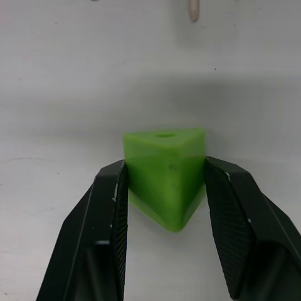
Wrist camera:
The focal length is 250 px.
range to the light green triangular plastic block at (164, 175) (cm) = 8.0
the spot at pixel (96, 222) camera distance (cm) = 6.2
the light green triangular plastic block at (164, 175) ↔ the spot at pixel (176, 225) distance (cm) = 2.0
range to the spot at pixel (277, 73) (cm) = 9.1
closer: the spot at pixel (101, 212) or the spot at pixel (176, 225) = spot at pixel (101, 212)
the spot at pixel (115, 17) distance from viewpoint (cm) = 9.0
the spot at pixel (187, 86) camera range (cm) = 9.4
the spot at pixel (178, 61) depth from viewpoint (cm) = 9.2
